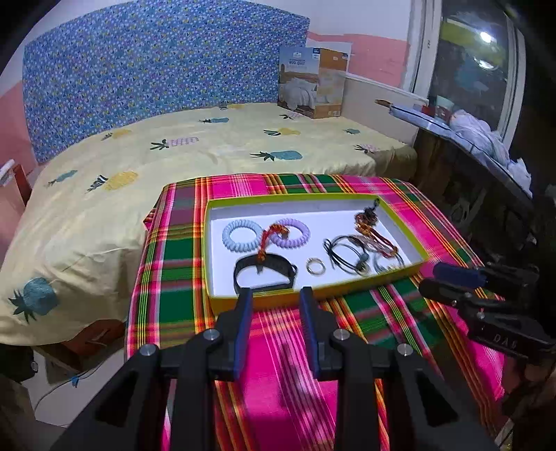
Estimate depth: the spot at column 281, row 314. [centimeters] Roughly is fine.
About 20 cm.

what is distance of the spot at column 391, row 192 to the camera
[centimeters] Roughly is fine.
Roughly 42 cm.

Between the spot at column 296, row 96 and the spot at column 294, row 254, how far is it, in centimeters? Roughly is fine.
My estimate is 141 cm.

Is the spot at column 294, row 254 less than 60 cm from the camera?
Yes

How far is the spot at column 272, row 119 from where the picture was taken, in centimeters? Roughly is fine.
It's 108 cm away.

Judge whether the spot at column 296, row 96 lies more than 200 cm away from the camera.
No

